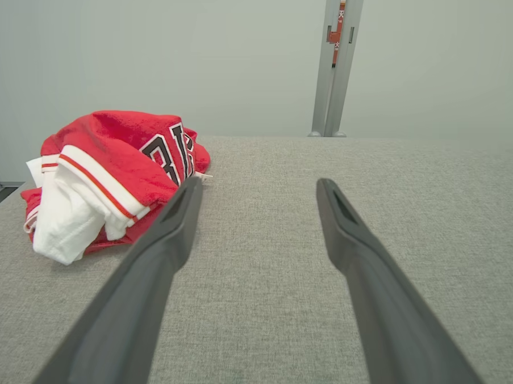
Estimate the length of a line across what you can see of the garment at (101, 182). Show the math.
True size ~ 16.4 cm
Opposite edges: (25, 231), (187, 128)
Size in pixels = sqrt((187 - 25)**2 + (231 - 128)**2) = 192 px
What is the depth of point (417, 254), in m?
0.228
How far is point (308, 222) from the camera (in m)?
0.262
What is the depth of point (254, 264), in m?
0.224
